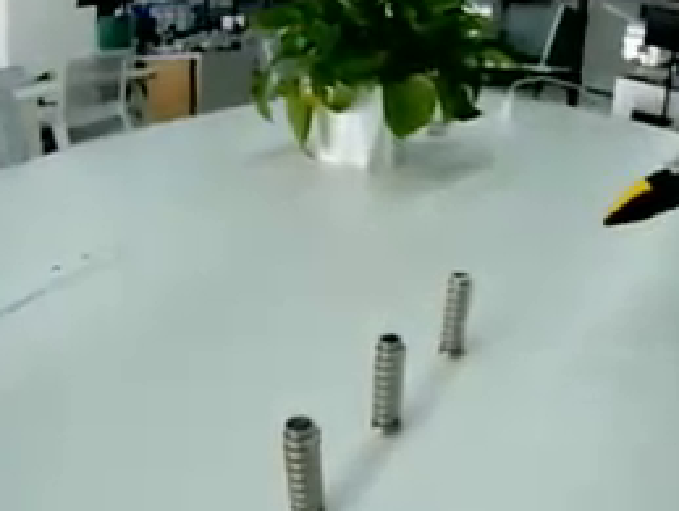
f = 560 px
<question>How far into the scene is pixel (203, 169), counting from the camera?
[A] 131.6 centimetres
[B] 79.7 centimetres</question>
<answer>B</answer>
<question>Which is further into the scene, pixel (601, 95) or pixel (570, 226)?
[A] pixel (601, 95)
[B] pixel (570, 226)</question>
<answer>A</answer>
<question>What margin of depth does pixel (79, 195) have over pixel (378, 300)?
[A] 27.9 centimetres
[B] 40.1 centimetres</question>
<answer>A</answer>
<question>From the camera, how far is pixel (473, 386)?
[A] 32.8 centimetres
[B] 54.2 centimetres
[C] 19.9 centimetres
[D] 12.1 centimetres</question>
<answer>A</answer>
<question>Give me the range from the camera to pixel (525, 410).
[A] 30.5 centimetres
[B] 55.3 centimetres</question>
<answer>A</answer>
